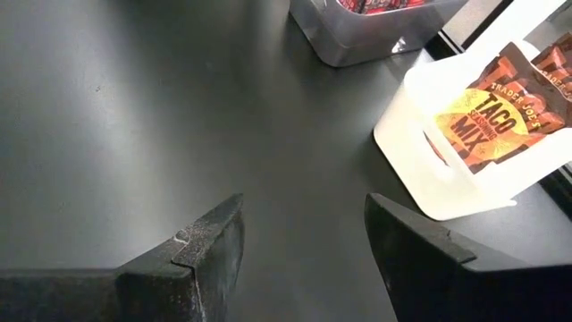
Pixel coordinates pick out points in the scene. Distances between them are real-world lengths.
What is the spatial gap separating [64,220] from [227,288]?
0.216m

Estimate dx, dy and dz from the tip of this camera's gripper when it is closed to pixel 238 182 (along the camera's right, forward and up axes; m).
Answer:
(-0.054, 0.162, -0.002)

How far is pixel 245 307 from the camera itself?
0.227 metres

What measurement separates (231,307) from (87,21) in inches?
13.13

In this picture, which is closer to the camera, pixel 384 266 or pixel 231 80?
pixel 384 266

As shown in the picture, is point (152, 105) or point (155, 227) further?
point (152, 105)

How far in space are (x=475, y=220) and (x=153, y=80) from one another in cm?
36.7

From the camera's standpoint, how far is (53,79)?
11.04 inches

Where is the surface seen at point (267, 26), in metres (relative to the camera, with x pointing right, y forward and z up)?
(-0.022, 0.372, 0.171)

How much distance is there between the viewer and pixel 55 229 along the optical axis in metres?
0.225

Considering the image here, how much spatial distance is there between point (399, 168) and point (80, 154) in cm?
30.0

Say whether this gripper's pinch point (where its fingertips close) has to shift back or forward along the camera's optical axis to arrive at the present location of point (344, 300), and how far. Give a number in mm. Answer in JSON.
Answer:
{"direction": "forward", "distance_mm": 134}

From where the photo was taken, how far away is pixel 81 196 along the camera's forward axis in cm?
23.9

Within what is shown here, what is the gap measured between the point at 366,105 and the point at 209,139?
18.6 cm

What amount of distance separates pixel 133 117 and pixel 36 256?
0.445ft

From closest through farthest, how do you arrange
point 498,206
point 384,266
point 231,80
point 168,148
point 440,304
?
point 440,304 < point 384,266 < point 498,206 < point 168,148 < point 231,80

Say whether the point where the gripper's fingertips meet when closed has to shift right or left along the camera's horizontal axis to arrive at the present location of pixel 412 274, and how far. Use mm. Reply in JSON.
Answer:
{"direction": "right", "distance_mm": 23}

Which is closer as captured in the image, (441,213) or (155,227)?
(155,227)

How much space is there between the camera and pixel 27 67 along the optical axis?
0.281 metres

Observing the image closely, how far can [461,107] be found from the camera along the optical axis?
27.9cm

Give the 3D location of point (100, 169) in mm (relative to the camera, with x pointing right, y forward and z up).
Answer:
(-160, 252, -8)

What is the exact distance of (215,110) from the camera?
0.987ft

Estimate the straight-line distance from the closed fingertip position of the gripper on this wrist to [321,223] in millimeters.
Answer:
167

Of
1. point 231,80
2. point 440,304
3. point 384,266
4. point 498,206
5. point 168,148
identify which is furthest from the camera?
point 231,80

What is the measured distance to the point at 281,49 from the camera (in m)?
0.359

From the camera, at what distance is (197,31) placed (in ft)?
1.131

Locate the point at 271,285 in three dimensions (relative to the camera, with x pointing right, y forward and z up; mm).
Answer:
(-11, 238, -102)
